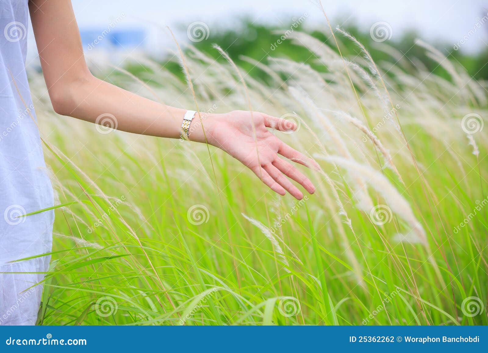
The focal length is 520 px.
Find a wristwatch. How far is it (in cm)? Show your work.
Location: (186, 124)
Edges: (182, 139), (191, 110)
Size in pixels = √((191 - 182)² + (139 - 110)²) = 30 px
Physical size ≈ 4.9 cm
Depth = focal length · physical size / size in pixels = 520 · 4.9 / 30 = 84.9 cm
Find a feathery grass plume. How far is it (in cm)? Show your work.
Location: (337, 143)
Edges: (293, 87), (371, 207)
Size in pixels = √((371 - 293)² + (207 - 87)²) = 143 px
Physical size ≈ 20.9 cm
Depth = focal length · physical size / size in pixels = 520 · 20.9 / 143 = 76.0 cm
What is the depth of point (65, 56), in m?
0.77
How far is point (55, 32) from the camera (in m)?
0.76
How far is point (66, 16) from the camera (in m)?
0.76
